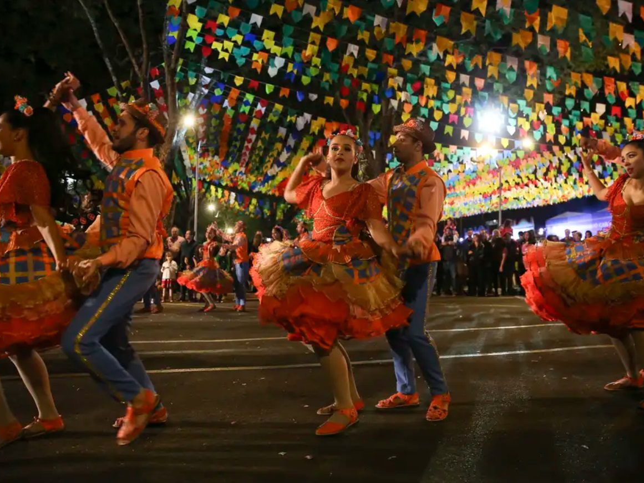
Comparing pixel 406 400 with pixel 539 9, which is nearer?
pixel 406 400

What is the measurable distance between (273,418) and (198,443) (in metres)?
0.76

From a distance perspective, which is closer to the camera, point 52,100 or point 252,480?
point 252,480

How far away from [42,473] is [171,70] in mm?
14355

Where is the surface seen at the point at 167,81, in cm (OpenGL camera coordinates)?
(-386, 401, -1693)

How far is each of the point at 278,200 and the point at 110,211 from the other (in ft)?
137

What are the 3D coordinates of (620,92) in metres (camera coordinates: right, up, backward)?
(6.90, 3.45, -15.45)

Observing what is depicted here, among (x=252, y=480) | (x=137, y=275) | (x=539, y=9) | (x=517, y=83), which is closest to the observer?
(x=252, y=480)

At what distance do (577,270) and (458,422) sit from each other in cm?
153

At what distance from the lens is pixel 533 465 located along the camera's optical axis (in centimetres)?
370

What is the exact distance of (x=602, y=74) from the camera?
68.2ft

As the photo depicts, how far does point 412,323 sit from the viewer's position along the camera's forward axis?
4.84 metres

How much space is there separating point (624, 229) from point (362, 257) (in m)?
2.23

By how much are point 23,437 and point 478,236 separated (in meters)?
16.1

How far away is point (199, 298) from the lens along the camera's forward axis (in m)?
18.9

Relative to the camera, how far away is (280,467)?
3.73m

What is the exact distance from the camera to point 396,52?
1577 centimetres

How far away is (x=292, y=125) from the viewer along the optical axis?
2655 centimetres

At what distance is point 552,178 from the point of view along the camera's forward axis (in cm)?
3127

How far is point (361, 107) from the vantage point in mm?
18762

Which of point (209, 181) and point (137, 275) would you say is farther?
point (209, 181)

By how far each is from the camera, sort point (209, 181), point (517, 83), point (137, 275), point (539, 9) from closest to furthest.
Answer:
point (137, 275)
point (539, 9)
point (517, 83)
point (209, 181)

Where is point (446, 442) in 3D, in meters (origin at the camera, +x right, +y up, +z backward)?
(0.77, -1.25, -4.17)
